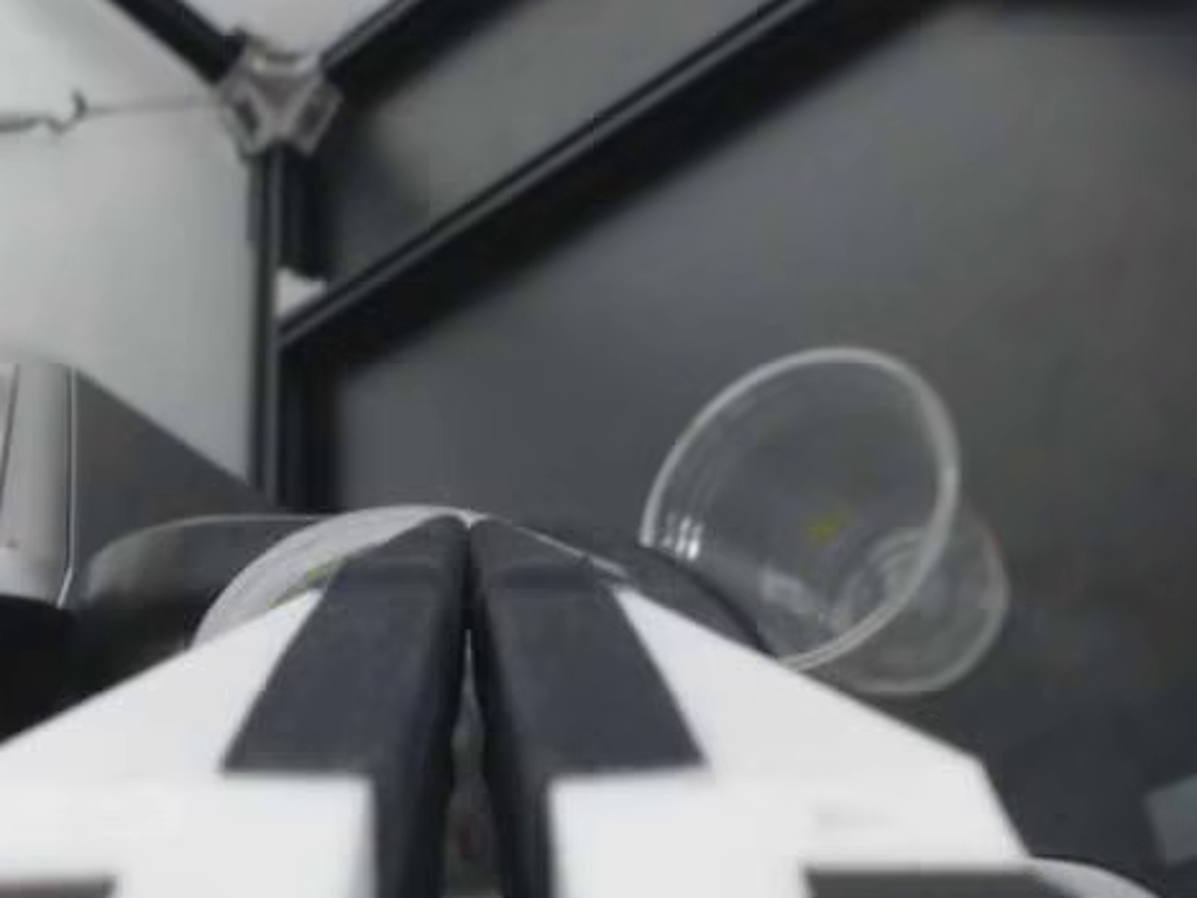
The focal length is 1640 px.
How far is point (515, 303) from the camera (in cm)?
62.5
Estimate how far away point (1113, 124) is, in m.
0.480
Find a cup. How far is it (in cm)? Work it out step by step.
Position in the image: (835, 512)
Edge pixels: (712, 399), (994, 637)
Size in the image = √((994 − 712)² + (637 − 399)²) = 369 px
True size ≈ 9.9 cm
Distance from the camera = focal length × true size / size in the image = 1640 × 9.9 / 369 = 44.0 cm
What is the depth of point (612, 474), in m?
0.555
